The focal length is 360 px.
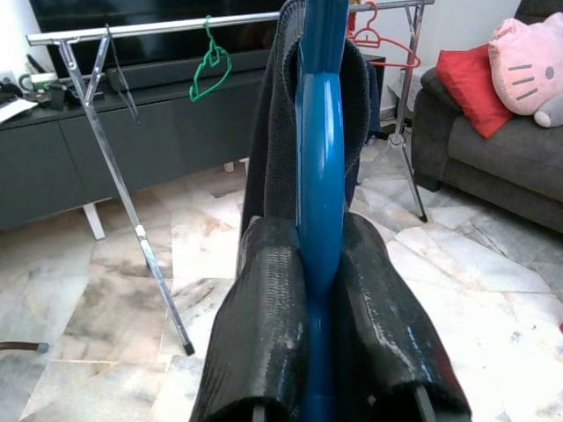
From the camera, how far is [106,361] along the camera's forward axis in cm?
96.2

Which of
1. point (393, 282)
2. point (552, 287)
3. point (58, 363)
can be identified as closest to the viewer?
point (393, 282)

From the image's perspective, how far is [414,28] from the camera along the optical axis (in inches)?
49.71

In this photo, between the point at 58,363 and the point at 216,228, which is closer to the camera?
the point at 58,363

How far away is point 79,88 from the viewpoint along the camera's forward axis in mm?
757

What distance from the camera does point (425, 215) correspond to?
147.2 cm

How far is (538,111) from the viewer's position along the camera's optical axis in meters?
1.22

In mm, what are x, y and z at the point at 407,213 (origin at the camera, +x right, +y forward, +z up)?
(540, 1540, 1)

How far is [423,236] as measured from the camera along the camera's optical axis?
4.599 ft

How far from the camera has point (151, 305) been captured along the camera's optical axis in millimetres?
1126

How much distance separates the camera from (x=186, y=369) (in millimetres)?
944

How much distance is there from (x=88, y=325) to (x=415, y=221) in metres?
1.26

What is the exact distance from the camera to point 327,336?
0.07 metres

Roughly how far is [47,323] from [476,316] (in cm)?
131.7

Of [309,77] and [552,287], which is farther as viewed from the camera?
[552,287]

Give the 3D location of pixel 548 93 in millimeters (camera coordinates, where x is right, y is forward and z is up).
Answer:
(911, 1201, 415)

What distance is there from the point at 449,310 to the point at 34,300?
1.34 m

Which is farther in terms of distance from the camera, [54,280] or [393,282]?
[54,280]

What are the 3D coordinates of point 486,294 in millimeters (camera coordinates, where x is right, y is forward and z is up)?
(668, 1154, -266)

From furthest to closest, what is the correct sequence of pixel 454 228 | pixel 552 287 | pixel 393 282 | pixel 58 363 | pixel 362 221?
pixel 454 228 → pixel 552 287 → pixel 58 363 → pixel 362 221 → pixel 393 282

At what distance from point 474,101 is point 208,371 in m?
1.52

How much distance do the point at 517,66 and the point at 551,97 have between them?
0.16 metres

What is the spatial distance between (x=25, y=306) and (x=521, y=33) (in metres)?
1.90
